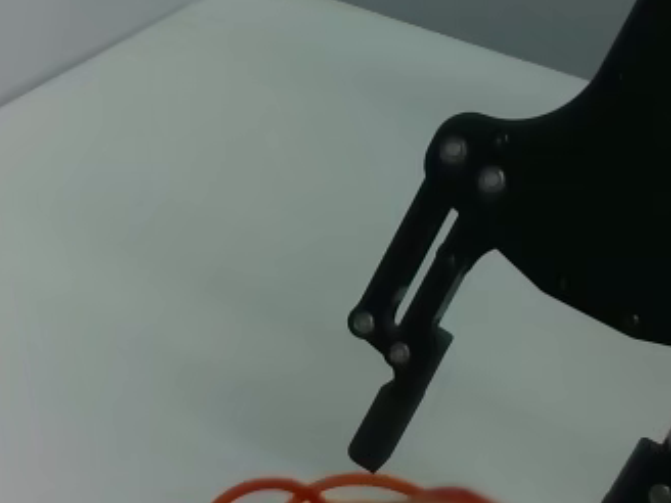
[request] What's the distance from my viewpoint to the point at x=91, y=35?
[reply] approx. 665 millimetres
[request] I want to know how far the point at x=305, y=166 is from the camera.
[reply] approx. 611 millimetres
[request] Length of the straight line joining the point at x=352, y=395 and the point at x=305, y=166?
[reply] approx. 179 millimetres
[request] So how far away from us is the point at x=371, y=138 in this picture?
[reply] approx. 653 millimetres
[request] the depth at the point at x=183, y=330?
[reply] approx. 474 millimetres
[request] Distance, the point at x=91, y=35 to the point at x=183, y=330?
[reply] approx. 251 millimetres
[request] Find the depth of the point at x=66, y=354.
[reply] approx. 446 millimetres
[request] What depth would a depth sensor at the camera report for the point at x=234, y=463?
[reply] approx. 416 millimetres
